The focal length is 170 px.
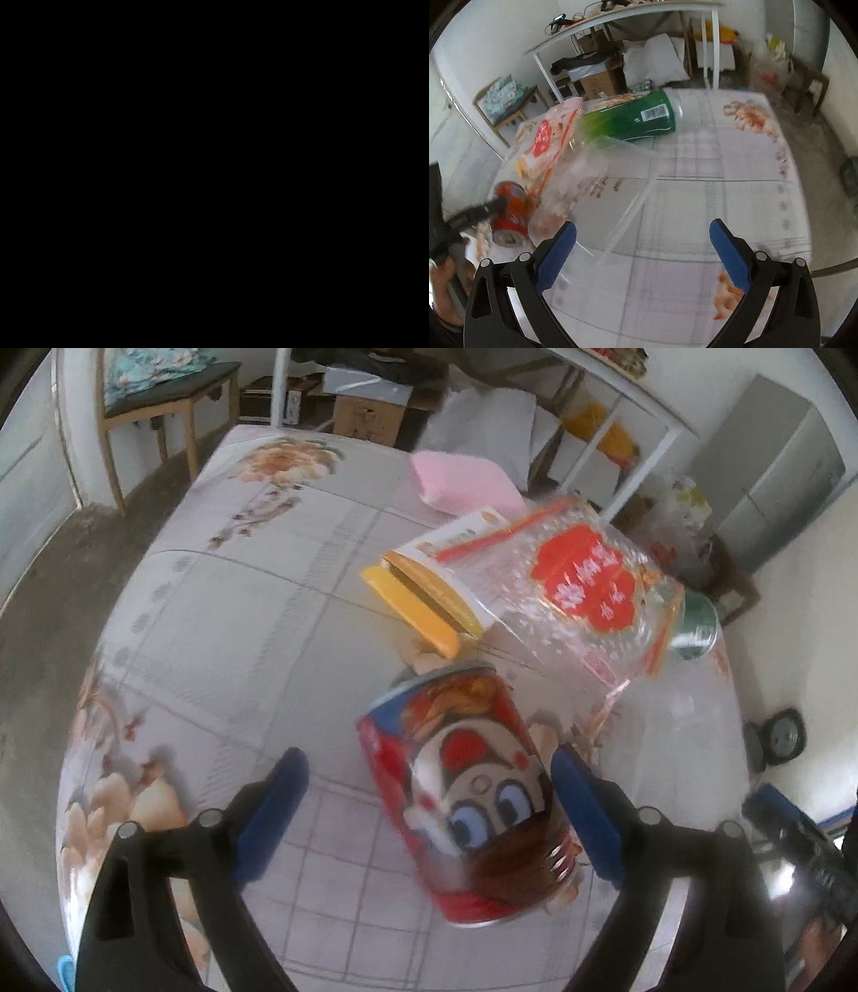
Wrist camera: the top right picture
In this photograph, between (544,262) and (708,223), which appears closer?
(544,262)

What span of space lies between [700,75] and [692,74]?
0.239 feet

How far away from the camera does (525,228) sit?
0.623 feet

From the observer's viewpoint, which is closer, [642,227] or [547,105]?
[642,227]

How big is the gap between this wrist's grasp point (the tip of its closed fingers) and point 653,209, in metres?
0.062

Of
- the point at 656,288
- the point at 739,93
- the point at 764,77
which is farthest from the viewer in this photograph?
the point at 764,77

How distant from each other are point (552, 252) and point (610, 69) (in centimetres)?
124.5

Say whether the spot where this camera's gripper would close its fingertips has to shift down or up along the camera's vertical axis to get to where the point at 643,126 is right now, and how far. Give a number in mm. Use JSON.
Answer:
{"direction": "up", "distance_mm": 99}

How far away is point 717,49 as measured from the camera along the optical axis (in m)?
0.574

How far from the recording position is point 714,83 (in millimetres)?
754

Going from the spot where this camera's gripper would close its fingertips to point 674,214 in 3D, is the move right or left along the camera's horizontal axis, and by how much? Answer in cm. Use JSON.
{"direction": "right", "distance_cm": 3.5}

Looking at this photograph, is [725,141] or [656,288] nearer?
[656,288]

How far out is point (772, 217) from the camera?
14.5 cm

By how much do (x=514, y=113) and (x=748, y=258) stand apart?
126.0 centimetres

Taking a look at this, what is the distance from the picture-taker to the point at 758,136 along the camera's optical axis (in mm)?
209

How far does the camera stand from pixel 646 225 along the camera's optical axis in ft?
0.594

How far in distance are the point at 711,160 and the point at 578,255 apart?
211mm

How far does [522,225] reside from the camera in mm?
187

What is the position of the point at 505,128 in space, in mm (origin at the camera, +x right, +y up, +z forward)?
(-1199, 412, 1021)

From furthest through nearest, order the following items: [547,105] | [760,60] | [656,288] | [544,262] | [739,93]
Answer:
[547,105] > [760,60] > [739,93] > [656,288] > [544,262]

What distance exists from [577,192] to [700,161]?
0.177 m

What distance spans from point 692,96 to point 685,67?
1182 millimetres

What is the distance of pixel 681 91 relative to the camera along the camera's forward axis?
31.4 cm

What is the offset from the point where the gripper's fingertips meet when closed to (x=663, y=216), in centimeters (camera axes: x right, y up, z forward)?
(2.3, -1.1, 5.3)

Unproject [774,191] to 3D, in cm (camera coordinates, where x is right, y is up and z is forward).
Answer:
(16.7, -2.1, 15.9)

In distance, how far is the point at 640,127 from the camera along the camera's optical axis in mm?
208

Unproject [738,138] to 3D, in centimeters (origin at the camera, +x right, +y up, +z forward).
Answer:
(14.7, 5.8, 21.6)
